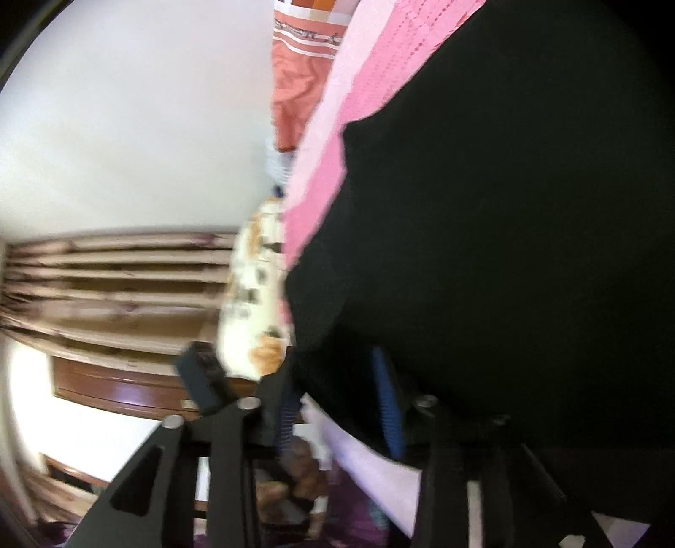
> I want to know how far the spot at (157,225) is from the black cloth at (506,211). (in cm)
142 centimeters
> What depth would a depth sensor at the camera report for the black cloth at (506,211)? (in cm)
8 centimeters
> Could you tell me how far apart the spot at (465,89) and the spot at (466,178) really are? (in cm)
5 centimeters
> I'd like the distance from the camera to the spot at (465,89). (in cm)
8 centimeters
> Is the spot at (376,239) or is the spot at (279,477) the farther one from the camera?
The spot at (279,477)
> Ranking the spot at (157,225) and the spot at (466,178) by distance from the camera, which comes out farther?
The spot at (157,225)
